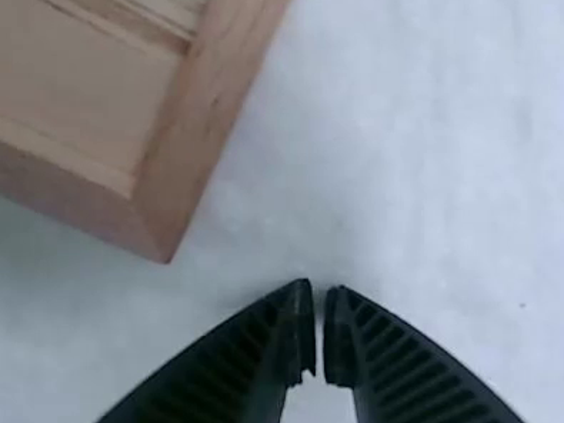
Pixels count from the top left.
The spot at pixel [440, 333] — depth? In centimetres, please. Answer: 12.5
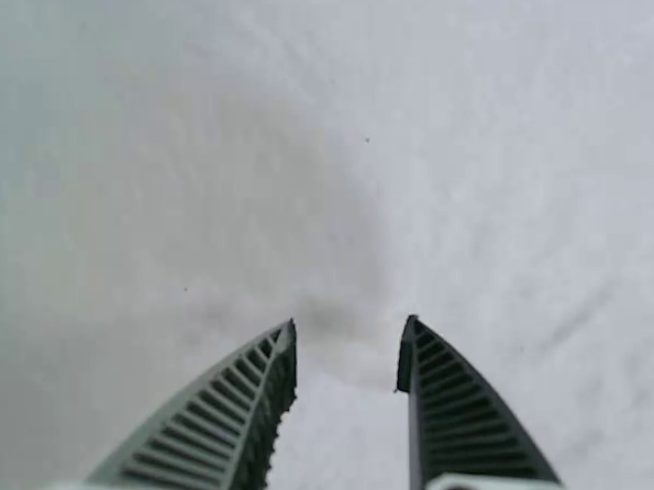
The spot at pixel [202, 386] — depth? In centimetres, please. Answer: 9.8
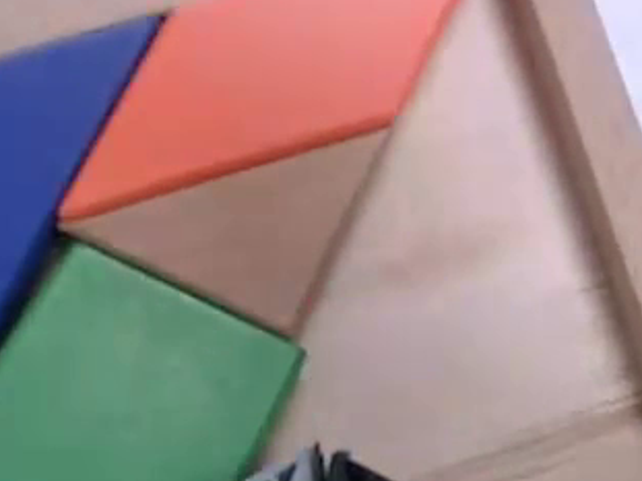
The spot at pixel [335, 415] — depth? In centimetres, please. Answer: 14.2
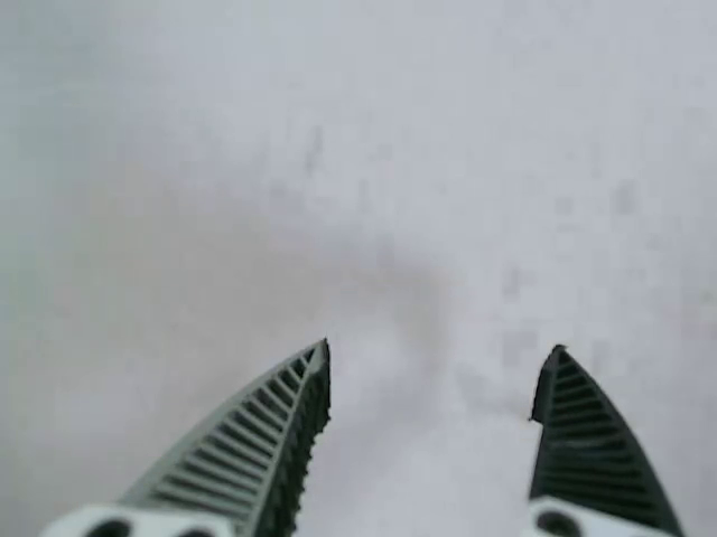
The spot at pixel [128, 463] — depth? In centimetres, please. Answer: 15.5
